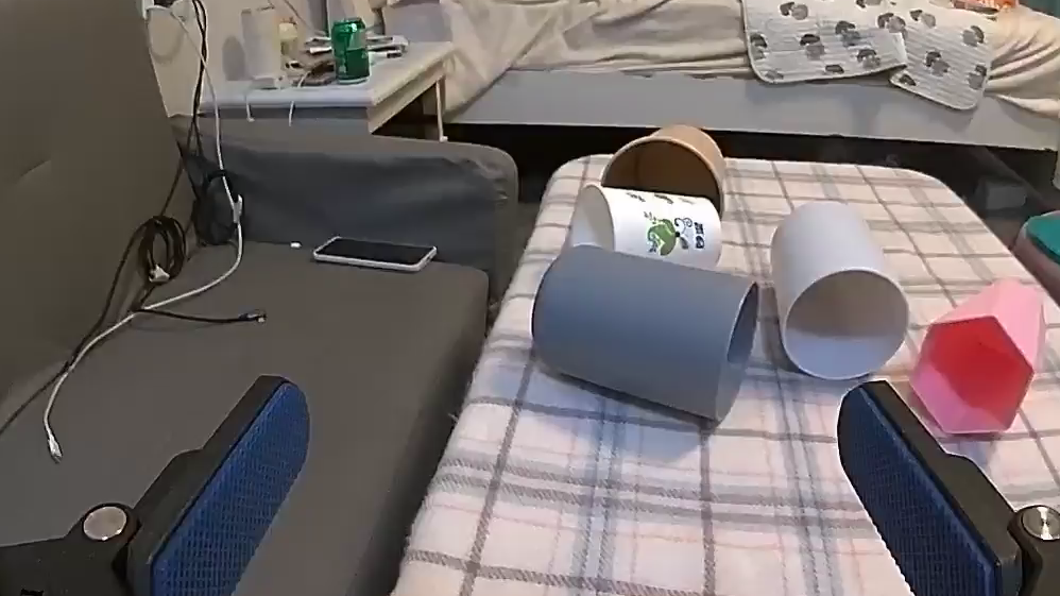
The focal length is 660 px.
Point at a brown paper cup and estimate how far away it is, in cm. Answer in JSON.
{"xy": [667, 158], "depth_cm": 45.4}
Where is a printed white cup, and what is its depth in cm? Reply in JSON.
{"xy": [654, 230], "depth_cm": 39.4}
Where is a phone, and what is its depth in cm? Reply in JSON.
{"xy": [375, 254], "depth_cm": 86.4}
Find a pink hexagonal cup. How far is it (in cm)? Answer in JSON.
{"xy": [984, 357], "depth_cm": 26.6}
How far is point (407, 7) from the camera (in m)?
1.563
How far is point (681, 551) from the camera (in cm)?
23.3
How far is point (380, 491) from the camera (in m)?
0.500
